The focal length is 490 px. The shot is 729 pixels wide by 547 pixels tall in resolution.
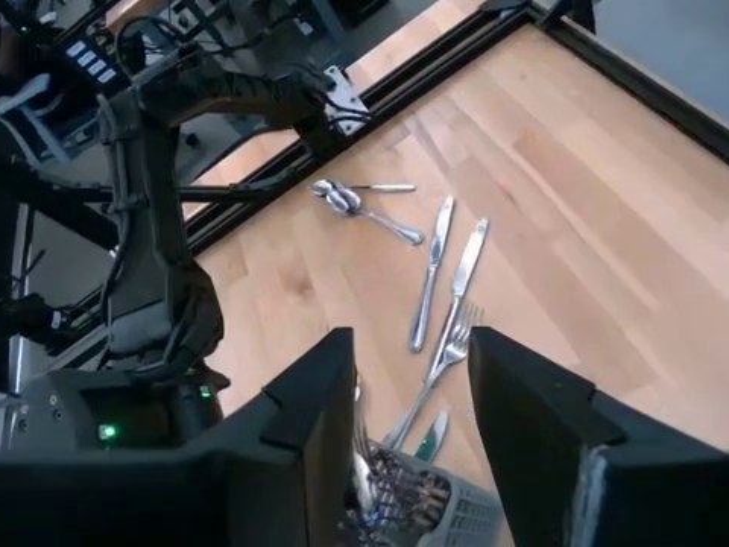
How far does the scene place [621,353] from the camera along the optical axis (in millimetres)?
478

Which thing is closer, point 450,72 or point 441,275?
point 441,275

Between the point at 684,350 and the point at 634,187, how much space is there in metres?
0.193

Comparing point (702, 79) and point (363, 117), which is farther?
point (702, 79)

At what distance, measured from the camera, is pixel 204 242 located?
85.4 cm

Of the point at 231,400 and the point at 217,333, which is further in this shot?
the point at 231,400

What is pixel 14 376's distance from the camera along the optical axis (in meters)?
2.503

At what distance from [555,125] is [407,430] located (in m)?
0.428

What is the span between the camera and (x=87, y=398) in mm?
272

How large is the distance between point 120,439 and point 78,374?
0.048 m

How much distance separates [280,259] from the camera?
0.762m

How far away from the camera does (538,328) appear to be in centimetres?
52.7

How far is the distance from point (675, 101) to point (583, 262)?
0.222 metres

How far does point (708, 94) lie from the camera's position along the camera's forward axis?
1.484 metres

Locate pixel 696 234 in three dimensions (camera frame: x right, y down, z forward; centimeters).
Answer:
(33.7, -3.9, 49.5)

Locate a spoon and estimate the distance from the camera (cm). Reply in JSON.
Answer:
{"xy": [343, 201], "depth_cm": 73.6}

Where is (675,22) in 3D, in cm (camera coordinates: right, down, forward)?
(106.4, -86.1, 166.3)

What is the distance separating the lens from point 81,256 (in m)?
2.830
